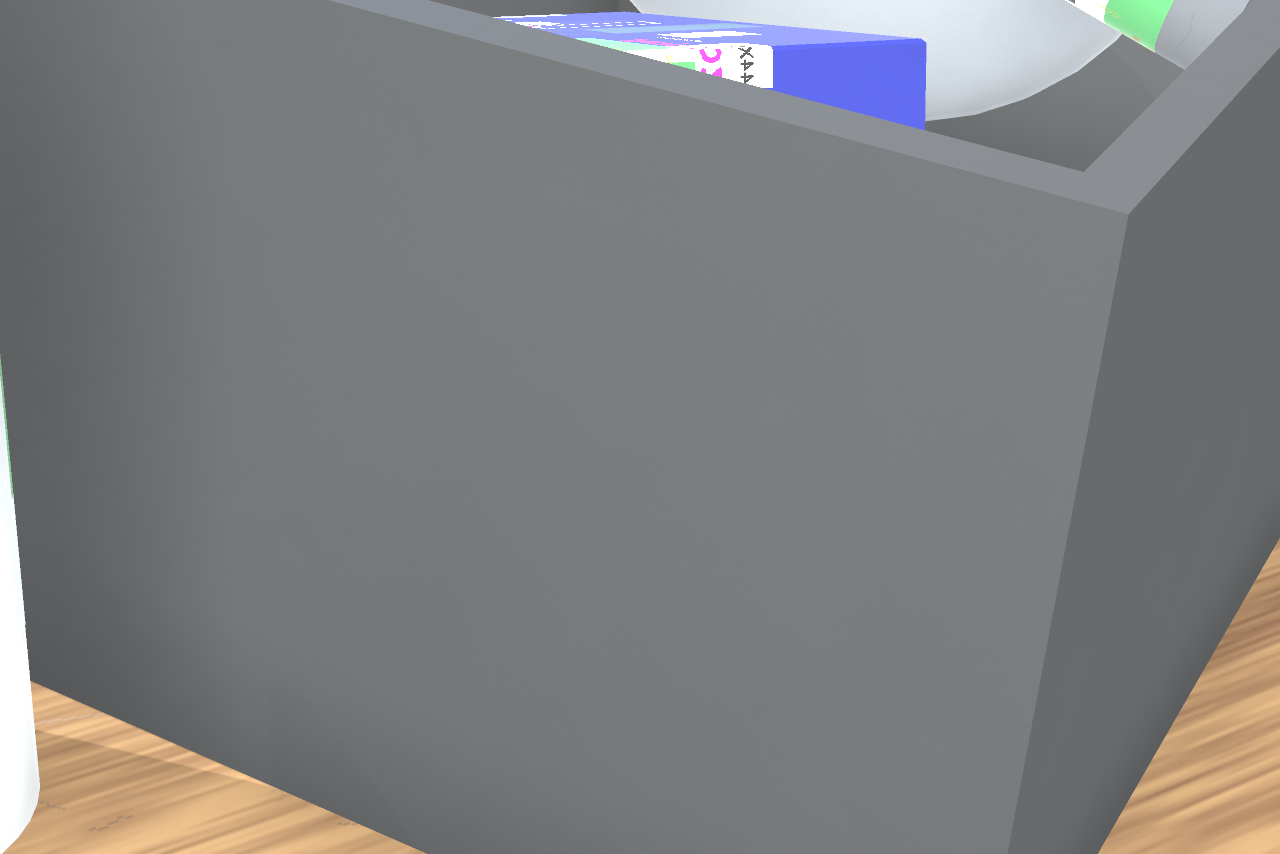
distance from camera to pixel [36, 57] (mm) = 402
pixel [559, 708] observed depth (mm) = 408
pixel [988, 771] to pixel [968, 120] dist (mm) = 422
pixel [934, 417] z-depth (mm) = 343
